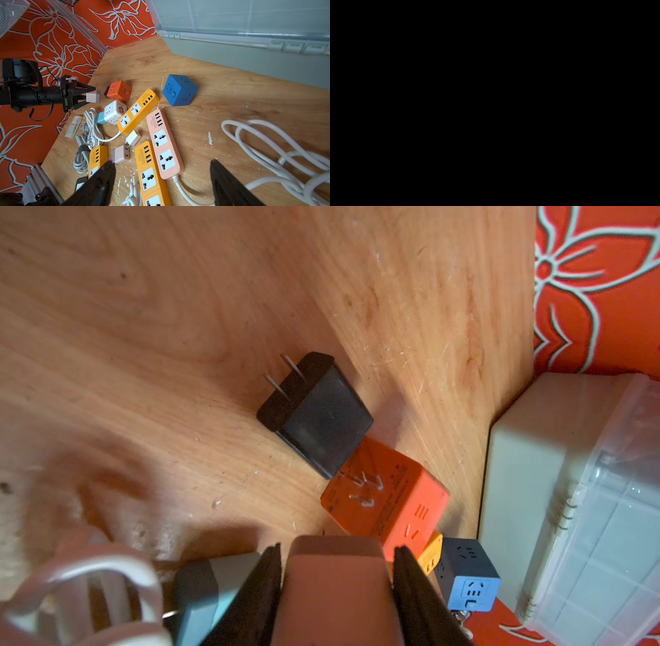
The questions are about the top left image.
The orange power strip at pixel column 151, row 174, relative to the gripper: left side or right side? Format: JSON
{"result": "left"}
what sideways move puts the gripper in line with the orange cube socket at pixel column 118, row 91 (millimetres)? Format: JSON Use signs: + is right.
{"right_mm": -161}
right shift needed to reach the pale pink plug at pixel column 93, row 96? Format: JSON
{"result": false}
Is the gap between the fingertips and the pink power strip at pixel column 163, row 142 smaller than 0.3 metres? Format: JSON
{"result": true}
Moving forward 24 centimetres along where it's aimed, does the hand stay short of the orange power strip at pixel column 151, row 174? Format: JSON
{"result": false}
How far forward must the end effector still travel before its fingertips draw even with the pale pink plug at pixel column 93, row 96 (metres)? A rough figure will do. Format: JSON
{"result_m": 0.34}
